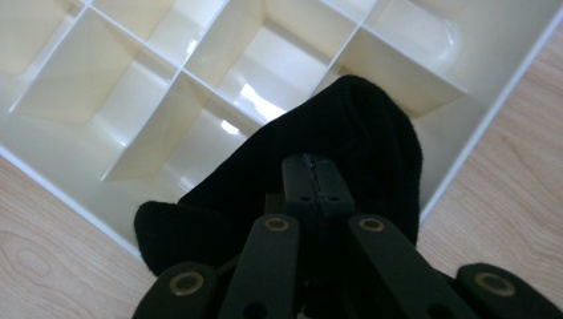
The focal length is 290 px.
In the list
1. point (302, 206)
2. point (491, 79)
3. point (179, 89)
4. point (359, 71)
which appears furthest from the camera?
point (359, 71)

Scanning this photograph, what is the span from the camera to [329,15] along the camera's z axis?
0.451ft

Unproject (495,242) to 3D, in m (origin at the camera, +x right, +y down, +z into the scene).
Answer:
(0.127, 0.048, 0.168)

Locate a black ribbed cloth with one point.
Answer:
(359, 126)

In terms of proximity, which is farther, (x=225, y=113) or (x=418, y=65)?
(x=225, y=113)

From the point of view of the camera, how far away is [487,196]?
170mm

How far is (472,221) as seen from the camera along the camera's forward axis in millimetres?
170

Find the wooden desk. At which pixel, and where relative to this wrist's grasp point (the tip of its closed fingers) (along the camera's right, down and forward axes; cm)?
(505, 174), offset (12.5, 0.0, 5.8)

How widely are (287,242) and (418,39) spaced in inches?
6.50

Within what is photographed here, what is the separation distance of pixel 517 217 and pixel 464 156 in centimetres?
11.0

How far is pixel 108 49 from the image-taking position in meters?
0.165

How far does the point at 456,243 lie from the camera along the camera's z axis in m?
0.169

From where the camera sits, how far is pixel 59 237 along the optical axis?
0.602ft

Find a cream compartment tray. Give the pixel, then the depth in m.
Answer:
(59, 180), 0.110 m

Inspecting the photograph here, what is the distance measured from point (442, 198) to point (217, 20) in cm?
16.0

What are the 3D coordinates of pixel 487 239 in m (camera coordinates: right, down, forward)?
(0.123, 0.047, 0.169)

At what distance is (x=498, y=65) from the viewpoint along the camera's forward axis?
11.5cm

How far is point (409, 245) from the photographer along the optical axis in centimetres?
6.5

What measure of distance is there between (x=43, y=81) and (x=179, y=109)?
0.068 meters

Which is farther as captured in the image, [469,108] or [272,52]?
[272,52]
